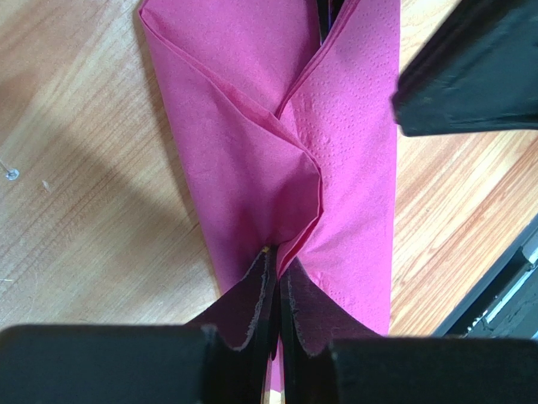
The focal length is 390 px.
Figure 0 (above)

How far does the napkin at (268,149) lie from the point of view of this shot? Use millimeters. 122 mm
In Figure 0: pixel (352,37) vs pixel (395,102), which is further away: pixel (352,37)
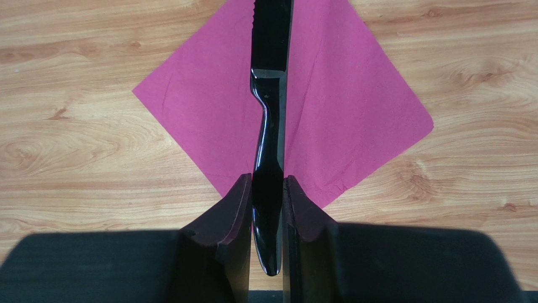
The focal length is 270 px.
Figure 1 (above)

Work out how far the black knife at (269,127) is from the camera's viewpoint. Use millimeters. 134 mm
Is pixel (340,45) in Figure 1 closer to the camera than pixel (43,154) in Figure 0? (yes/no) no
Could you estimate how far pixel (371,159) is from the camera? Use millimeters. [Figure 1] 249 mm
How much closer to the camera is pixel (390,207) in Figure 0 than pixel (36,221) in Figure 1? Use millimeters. 133 mm
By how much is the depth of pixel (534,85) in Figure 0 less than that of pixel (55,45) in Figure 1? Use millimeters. 184 mm
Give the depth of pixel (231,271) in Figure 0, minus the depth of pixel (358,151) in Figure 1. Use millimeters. -110 mm
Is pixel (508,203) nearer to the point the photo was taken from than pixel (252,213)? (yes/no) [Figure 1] no
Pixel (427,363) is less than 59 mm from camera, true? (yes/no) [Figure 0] yes
